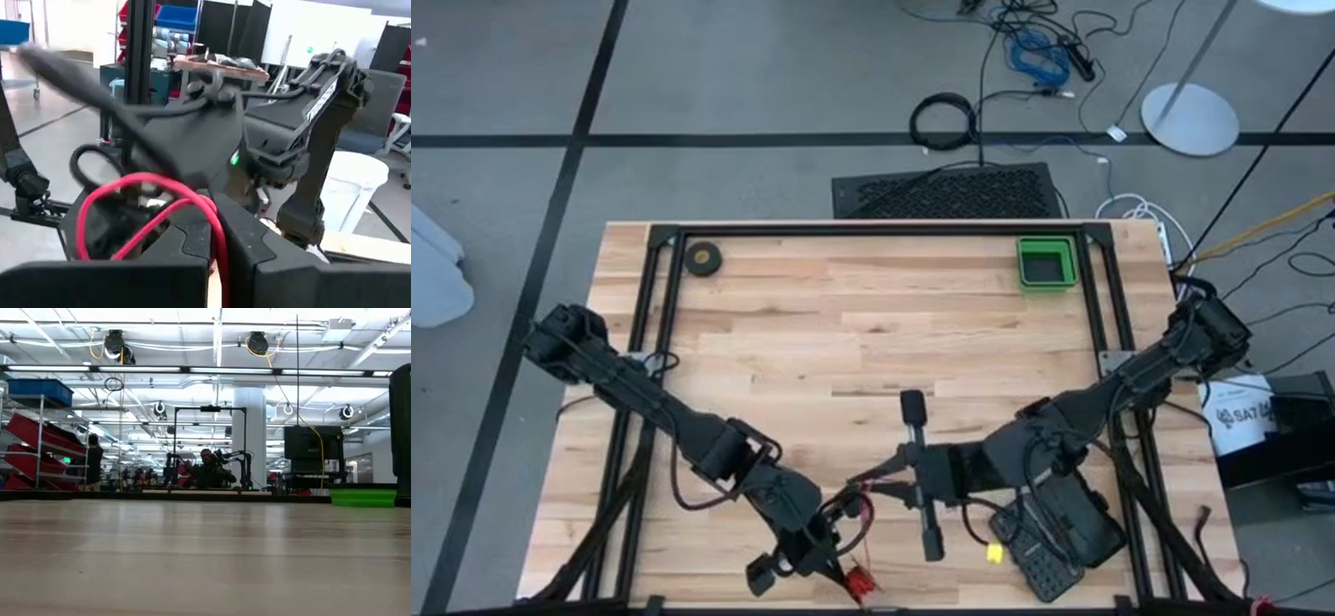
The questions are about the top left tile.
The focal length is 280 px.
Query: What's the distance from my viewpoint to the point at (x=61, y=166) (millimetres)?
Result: 2291 mm
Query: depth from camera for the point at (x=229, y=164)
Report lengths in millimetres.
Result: 162 mm
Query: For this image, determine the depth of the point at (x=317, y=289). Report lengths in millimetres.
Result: 38 mm
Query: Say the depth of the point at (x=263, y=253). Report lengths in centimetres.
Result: 6.2 cm
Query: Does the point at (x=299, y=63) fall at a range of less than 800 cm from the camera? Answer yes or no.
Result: Yes
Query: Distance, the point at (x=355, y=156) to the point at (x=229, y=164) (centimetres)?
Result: 191.0 cm
